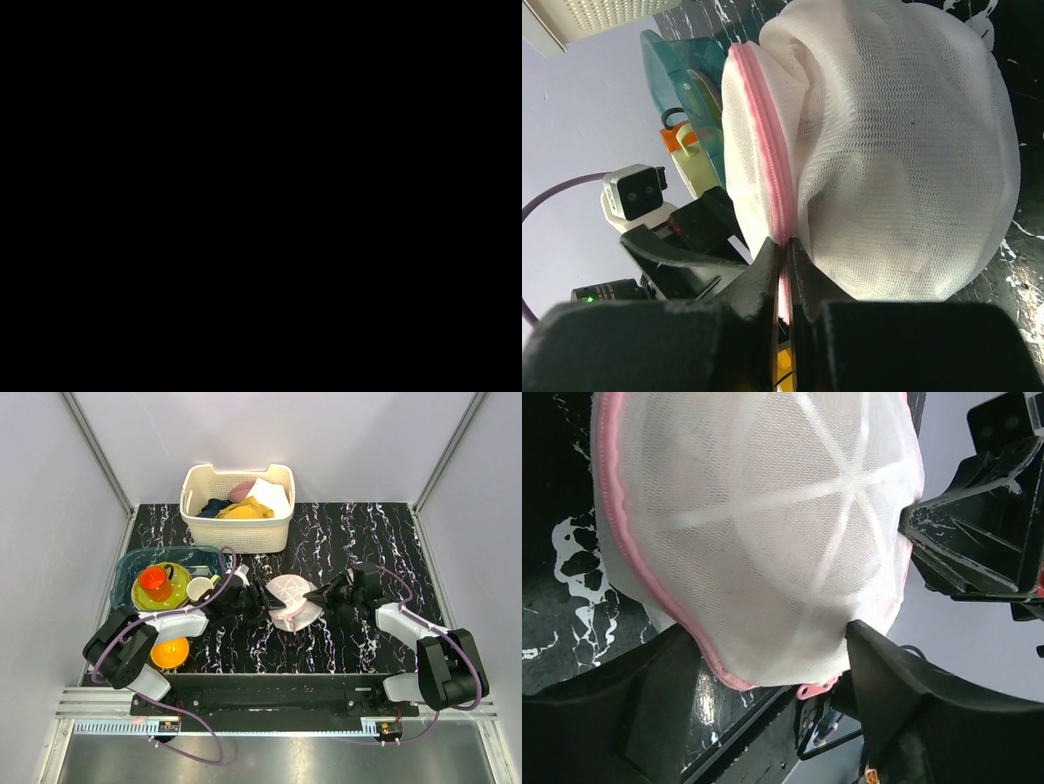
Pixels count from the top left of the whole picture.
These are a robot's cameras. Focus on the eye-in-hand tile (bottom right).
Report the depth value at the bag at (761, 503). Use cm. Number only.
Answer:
11.6
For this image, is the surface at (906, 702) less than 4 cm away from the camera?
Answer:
no
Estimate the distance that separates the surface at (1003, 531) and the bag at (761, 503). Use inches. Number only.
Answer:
6.8
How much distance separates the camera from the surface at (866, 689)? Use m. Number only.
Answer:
0.114
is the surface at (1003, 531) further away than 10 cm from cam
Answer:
yes
